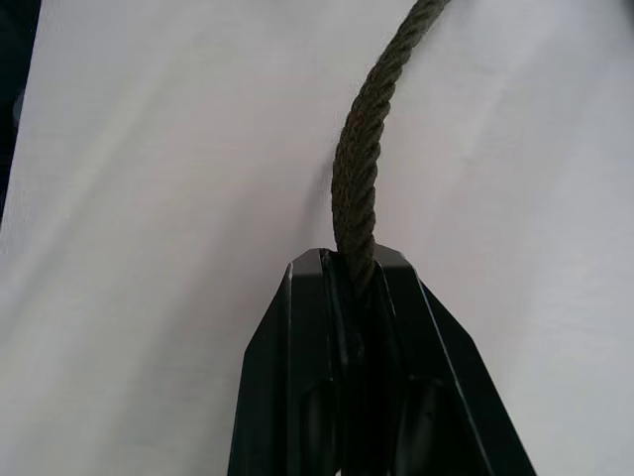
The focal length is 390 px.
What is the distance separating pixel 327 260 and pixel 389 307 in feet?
0.06

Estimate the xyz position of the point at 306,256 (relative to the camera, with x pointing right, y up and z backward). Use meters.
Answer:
(-0.002, -0.005, -0.076)

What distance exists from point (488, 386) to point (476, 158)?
0.381 feet

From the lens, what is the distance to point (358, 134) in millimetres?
83

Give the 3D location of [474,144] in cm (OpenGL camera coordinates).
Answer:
(6.3, 3.4, -15.2)

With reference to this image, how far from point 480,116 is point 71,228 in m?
0.17

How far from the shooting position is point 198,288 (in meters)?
0.13

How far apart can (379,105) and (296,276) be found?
0.149 feet

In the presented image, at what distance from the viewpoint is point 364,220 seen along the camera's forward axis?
0.08m

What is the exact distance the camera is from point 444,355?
58 mm

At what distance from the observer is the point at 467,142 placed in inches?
5.94

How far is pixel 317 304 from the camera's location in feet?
0.21

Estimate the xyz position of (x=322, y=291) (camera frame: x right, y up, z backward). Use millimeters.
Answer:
(1, -10, -66)

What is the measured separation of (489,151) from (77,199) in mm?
167

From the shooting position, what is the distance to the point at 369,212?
7.7cm

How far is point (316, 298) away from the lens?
65mm

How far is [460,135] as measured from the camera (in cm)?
15.0

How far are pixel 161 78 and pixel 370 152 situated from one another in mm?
128
